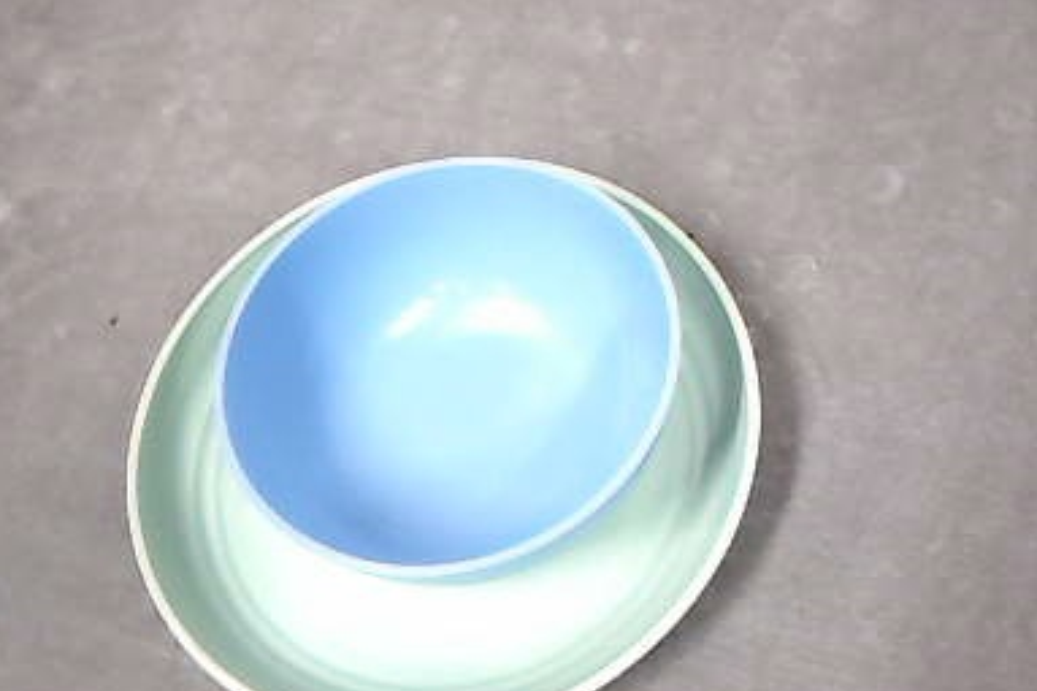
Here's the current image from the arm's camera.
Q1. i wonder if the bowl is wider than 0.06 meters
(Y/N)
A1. Y.

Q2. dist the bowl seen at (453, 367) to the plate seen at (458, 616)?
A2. The vector from the bowl to the plate has a length of 0.089 meters.

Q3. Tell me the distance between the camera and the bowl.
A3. The bowl sits 0.411 meters from the camera.

